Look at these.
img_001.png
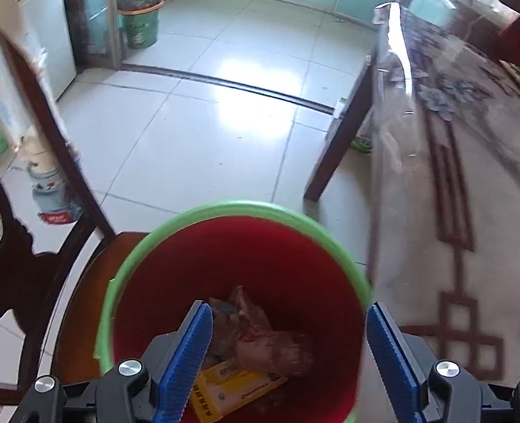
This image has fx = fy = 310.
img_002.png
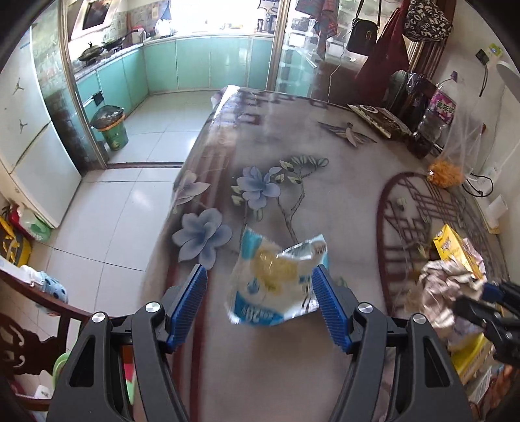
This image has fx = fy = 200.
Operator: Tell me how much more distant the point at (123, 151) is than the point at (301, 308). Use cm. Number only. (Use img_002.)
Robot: 115.3
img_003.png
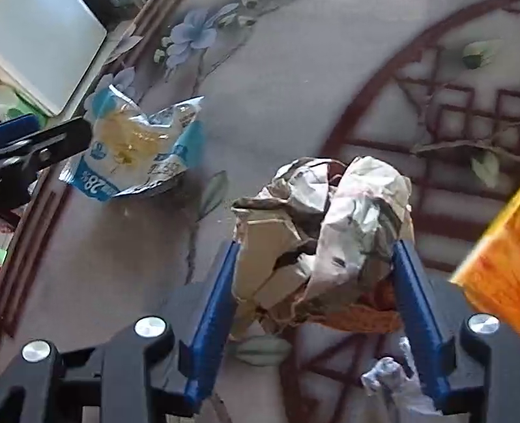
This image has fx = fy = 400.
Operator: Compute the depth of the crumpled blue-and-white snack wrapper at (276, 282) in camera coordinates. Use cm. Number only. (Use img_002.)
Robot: 16.1
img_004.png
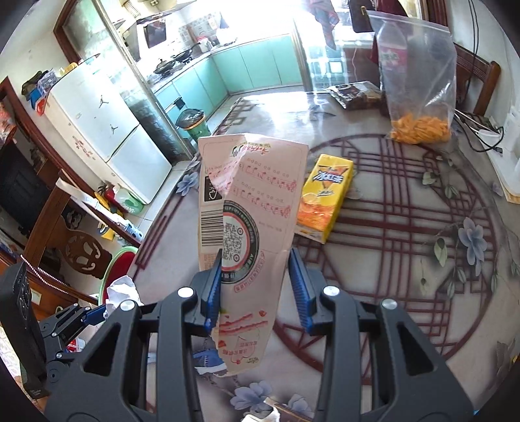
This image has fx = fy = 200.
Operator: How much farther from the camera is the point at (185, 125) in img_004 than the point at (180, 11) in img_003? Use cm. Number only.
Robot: 148.0
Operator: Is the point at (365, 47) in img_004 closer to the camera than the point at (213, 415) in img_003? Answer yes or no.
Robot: No
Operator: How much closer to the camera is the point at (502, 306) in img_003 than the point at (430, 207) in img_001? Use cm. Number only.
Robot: 13.2
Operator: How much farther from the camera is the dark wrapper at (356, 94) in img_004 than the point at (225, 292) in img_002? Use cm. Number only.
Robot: 22.9
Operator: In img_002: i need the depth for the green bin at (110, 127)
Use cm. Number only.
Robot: 111.4
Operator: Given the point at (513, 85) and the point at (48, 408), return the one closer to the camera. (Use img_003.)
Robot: point at (48, 408)
